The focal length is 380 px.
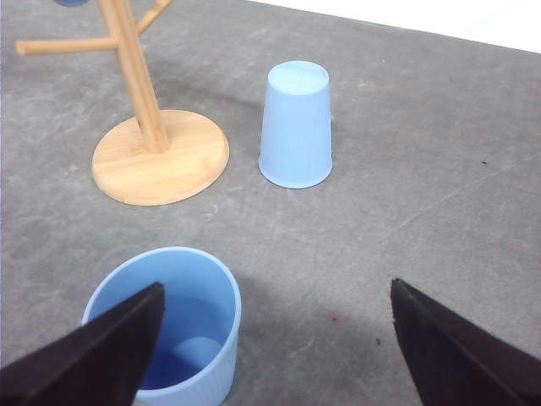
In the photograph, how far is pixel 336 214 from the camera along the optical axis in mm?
384

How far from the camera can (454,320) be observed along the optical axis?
0.319 feet

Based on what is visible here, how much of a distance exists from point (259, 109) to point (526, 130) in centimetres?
33.0

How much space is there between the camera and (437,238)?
36.4 centimetres

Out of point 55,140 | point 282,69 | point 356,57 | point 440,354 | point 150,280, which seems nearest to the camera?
point 440,354

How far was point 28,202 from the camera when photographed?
0.397 m

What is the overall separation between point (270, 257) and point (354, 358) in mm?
111

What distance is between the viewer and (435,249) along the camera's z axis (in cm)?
35.6

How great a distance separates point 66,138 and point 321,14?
470mm

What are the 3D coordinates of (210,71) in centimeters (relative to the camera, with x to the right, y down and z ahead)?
(-9.8, -19.0, 55.9)

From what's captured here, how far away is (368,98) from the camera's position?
1.683 feet

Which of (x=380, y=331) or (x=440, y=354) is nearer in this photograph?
(x=440, y=354)

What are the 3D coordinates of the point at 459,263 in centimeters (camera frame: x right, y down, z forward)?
(16.4, 5.5, 34.6)

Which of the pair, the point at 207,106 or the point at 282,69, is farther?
the point at 207,106

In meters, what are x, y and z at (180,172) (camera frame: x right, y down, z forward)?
(-0.104, -0.032, 0.408)

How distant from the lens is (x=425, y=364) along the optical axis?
102 millimetres

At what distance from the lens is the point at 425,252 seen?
35.4 cm

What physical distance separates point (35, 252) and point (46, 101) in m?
0.254

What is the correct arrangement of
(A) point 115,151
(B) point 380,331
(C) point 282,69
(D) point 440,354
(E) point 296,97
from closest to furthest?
(D) point 440,354 < (B) point 380,331 < (E) point 296,97 < (C) point 282,69 < (A) point 115,151

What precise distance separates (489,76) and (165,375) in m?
0.556

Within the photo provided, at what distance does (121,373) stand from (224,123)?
41.2 centimetres

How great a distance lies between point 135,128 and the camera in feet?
1.492

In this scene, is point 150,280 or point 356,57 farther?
point 356,57
